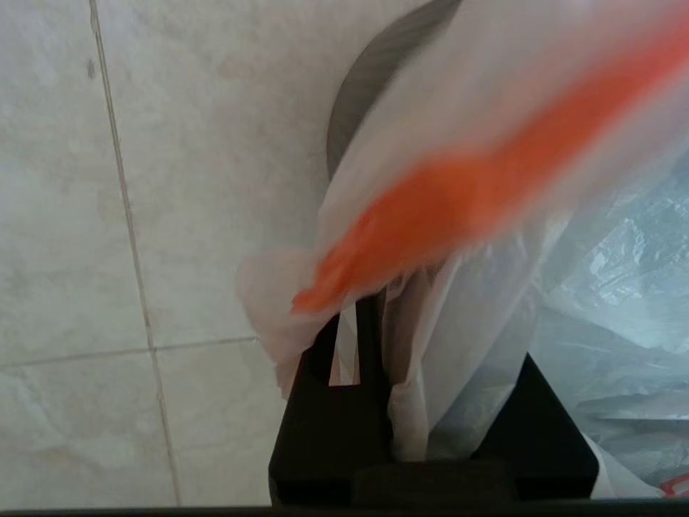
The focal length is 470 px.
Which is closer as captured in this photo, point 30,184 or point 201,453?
point 30,184

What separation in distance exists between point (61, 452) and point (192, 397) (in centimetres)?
10.9

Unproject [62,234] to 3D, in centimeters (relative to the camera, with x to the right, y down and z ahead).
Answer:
(-18.7, -1.6, 31.0)

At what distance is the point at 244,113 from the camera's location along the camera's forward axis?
31.0 cm

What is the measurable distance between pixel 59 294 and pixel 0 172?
85mm

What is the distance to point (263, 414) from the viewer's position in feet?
1.274

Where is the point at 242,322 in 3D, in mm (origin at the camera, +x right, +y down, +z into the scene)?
(-78, 49, 358)

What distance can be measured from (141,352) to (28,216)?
0.119 meters

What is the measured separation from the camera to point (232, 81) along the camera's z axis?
0.991ft

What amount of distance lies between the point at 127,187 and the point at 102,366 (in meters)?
0.137

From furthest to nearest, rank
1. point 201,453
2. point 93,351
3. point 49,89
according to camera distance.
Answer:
1. point 201,453
2. point 93,351
3. point 49,89

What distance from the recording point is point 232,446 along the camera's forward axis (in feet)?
1.290

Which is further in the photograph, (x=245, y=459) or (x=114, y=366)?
(x=245, y=459)

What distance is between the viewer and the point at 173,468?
1.280ft

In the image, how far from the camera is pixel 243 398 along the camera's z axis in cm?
37.9

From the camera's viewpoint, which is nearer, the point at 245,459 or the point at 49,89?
the point at 49,89

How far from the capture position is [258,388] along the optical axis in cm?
37.9

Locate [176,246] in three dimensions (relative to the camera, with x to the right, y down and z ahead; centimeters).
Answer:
(-11.7, -0.8, 32.9)

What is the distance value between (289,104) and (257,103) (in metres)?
0.021

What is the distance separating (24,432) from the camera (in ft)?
1.154

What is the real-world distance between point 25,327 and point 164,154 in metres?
0.157

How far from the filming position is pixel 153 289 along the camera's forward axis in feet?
1.099

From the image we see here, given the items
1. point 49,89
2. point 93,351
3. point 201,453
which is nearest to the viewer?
point 49,89
